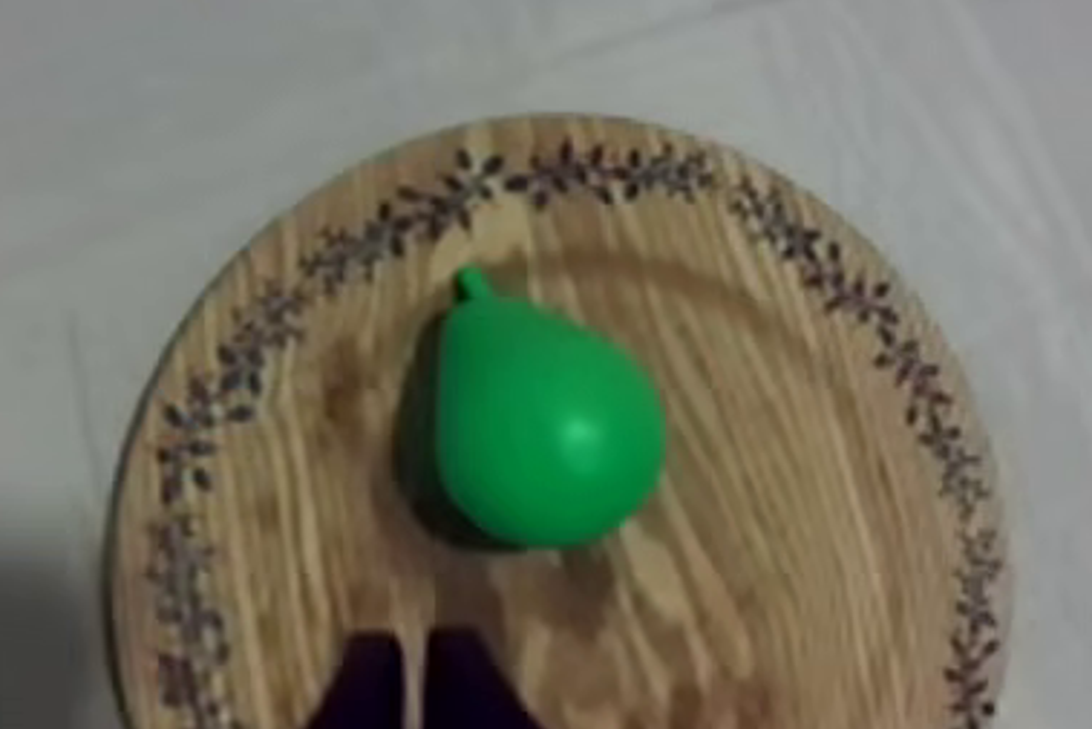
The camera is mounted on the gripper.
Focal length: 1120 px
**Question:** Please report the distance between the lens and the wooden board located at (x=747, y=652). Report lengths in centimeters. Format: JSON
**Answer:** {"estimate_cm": 36.2}

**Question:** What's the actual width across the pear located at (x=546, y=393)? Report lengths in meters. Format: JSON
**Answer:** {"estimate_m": 0.073}

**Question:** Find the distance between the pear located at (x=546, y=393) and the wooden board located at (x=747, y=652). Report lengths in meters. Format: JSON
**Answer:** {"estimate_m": 0.127}

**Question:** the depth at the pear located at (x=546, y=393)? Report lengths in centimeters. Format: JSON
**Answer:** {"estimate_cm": 31.9}

